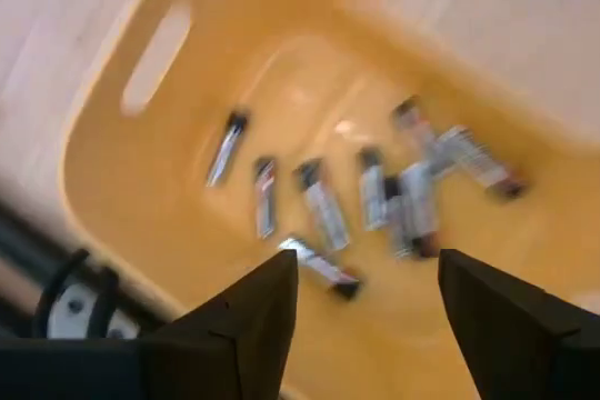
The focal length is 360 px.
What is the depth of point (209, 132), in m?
0.201
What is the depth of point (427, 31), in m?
0.187
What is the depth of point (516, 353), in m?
0.071
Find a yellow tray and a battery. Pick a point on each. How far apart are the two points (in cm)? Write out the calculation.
Yellow tray: at (293, 59), depth ≈ 19.8 cm
Battery: at (321, 200), depth ≈ 19.9 cm
Difference in the image plane ≈ 7.9 cm
Depth difference = 19.9 − 19.8 = 0.1 cm
Straight-line distance = √(difference in the image plane² + depth difference²) = √(7.9² + 0.1²) = 7.9 cm
